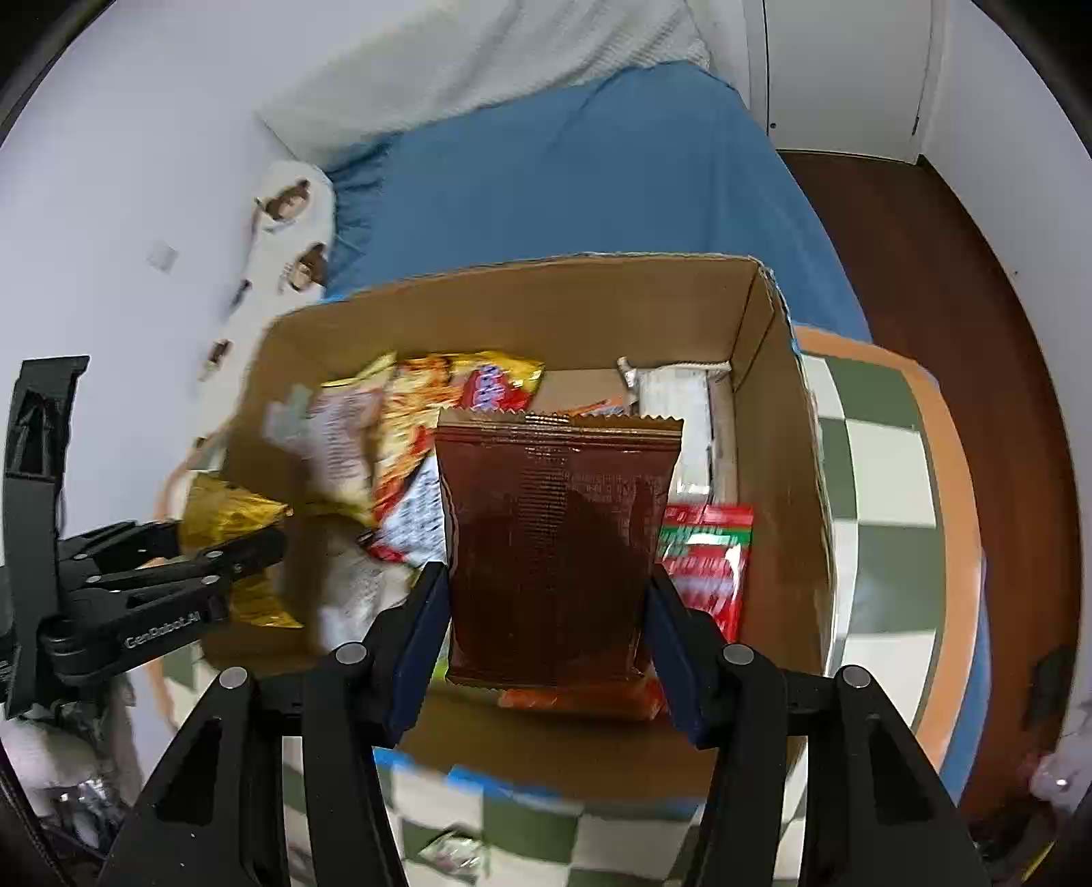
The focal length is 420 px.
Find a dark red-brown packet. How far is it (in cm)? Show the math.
Location: (551, 503)
Edges: (449, 547), (653, 555)
Size in the image = sqrt((653 - 449)**2 + (555 - 547)**2) = 204 px
Actual size ~ 5.5 cm
Distance = focal length * actual size / size in the image = 420 * 5.5 / 204 = 11.3 cm
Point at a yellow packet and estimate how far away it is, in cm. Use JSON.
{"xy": [222, 512], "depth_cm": 16.7}
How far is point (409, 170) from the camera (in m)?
0.969
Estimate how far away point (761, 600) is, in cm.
18.7
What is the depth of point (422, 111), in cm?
98.4
